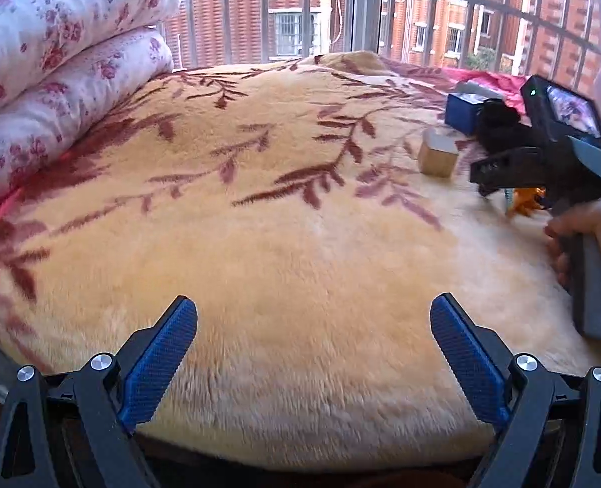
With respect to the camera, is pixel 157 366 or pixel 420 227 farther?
pixel 420 227

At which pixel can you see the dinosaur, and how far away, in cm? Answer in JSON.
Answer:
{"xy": [525, 204], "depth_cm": 24.3}

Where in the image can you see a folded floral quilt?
[33, 62]

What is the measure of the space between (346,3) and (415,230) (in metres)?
0.64

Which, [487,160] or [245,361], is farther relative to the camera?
[487,160]

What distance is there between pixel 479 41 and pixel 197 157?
2.662 feet

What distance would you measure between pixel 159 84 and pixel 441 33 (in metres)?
0.71

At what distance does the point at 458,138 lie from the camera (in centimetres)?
35.8

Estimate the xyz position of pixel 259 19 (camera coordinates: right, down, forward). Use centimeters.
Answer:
(-11.8, -58.9, 65.4)

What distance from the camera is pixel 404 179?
291 millimetres

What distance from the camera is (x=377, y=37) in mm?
563

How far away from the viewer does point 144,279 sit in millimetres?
171

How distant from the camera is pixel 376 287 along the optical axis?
0.17m

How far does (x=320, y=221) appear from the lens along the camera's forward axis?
227 mm

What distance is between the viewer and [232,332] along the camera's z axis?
150 mm

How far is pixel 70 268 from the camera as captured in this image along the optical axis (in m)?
0.17

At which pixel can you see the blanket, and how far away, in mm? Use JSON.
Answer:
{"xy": [287, 252], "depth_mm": 197}

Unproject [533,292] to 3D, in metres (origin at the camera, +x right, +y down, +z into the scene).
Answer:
(0.149, 0.035, 0.156)

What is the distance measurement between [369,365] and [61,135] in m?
0.45

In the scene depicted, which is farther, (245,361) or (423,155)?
(423,155)
